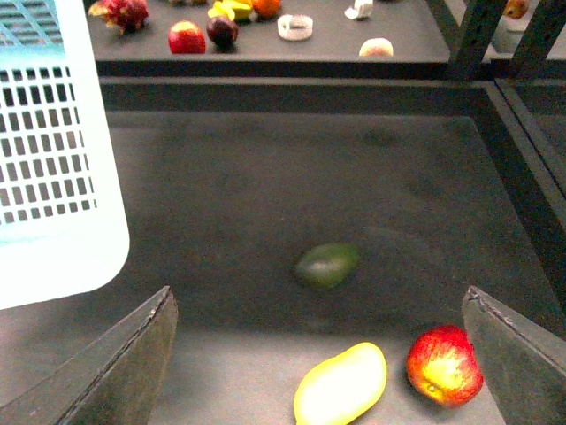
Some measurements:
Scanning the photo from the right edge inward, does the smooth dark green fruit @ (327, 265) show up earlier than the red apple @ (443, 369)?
no
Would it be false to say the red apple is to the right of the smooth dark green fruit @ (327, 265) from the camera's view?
no
